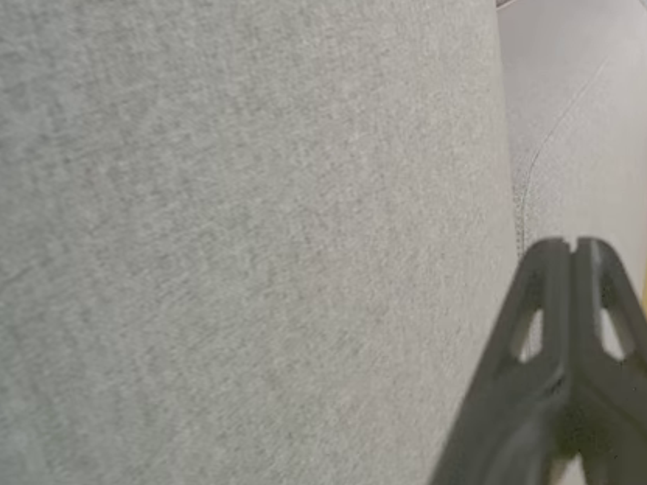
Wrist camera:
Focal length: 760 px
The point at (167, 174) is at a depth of 16.4 centimeters.
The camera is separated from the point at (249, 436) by 19.1 centimeters.
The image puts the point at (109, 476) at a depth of 15.8 centimeters.
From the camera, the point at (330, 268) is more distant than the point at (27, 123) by 7.7 centimeters.
